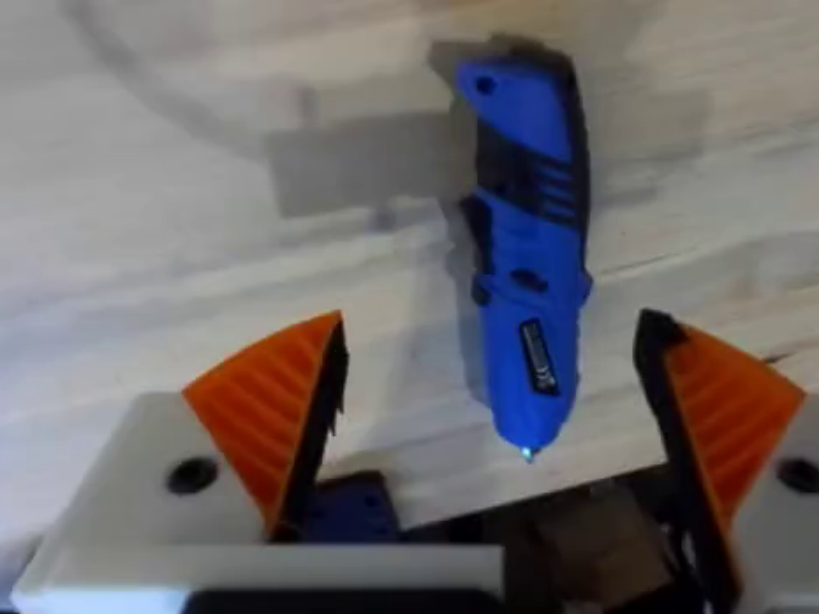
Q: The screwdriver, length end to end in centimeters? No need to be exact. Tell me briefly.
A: Estimated 19 cm.
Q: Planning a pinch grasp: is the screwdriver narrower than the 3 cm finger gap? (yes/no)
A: no
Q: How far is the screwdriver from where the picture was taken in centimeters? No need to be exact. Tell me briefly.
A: Maybe 26 cm.
